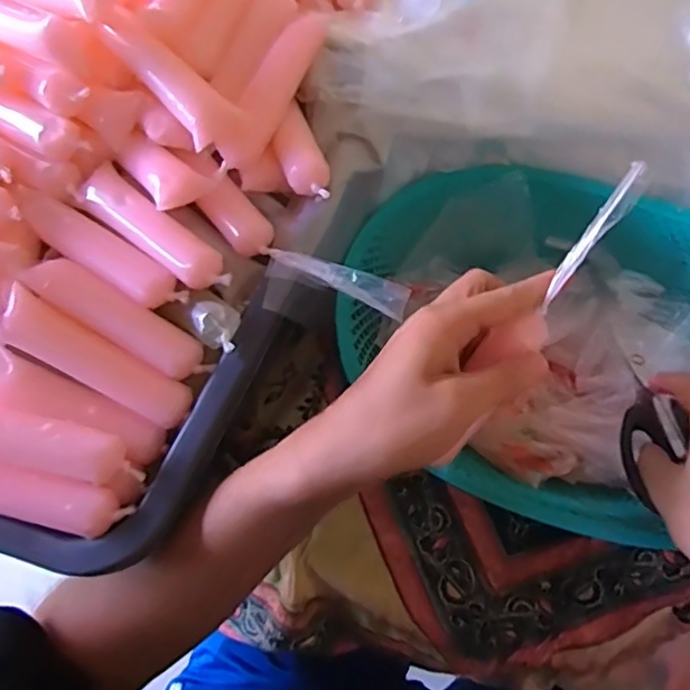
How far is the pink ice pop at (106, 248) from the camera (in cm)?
35.7
